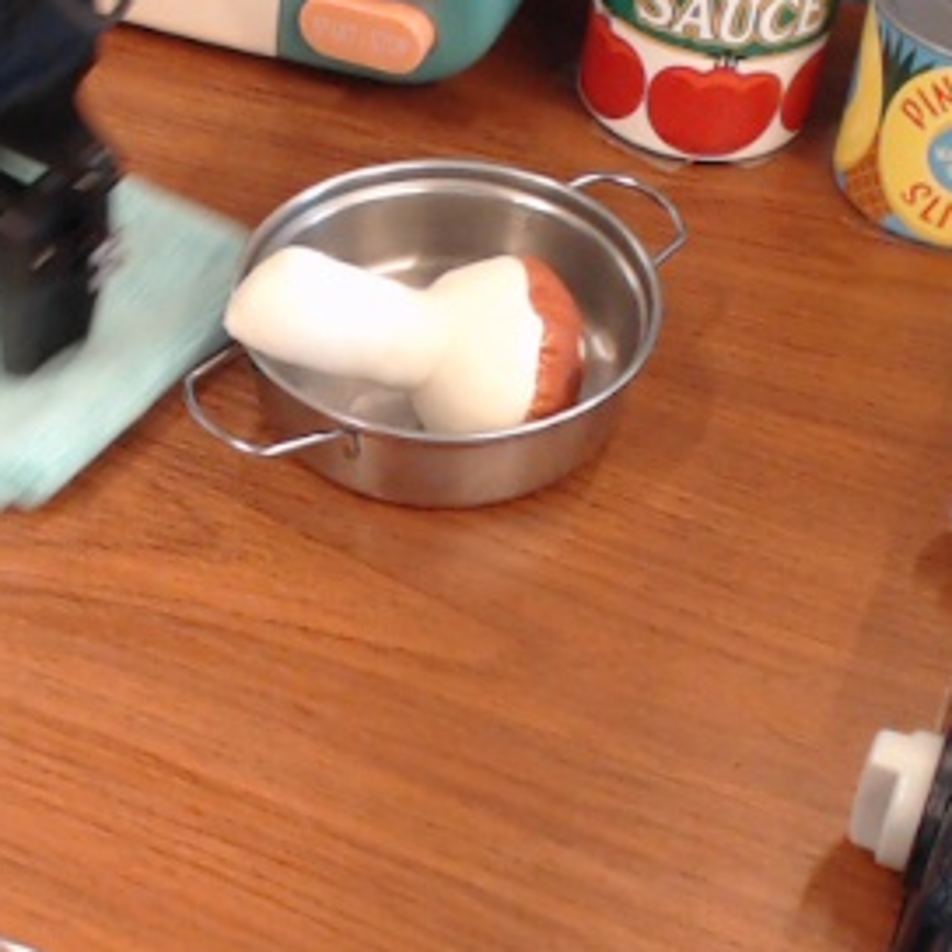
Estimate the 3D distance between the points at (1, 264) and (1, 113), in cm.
3.4
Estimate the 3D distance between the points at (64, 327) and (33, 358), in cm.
1.6
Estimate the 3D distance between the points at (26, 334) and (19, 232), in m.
0.029
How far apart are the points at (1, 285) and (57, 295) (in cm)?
1.9
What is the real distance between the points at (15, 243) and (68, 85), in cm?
4.1
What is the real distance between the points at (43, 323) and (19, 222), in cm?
3.8
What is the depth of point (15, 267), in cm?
48.9
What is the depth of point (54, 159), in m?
0.472
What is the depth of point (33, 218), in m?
0.478
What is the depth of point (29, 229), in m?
0.479
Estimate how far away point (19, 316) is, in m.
0.498
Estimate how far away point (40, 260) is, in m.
0.486
